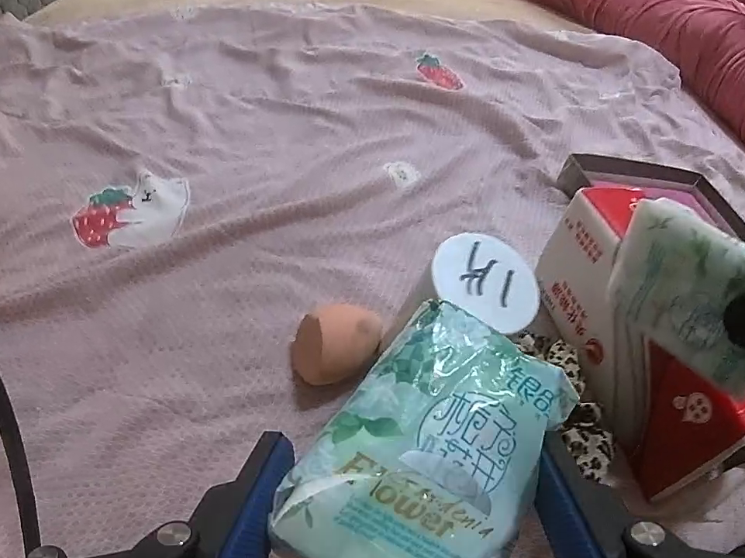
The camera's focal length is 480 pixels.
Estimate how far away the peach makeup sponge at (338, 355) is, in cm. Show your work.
Physical size ≈ 4.3 cm
Endpoints: (338, 302), (338, 385)
Size in pixels = 385 − 302 = 83 px
Depth = focal length × physical size ÷ size in pixels = 480 × 4.3 ÷ 83 = 24.9 cm
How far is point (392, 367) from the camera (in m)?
0.114
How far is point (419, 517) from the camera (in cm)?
9.3
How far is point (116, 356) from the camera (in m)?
0.224
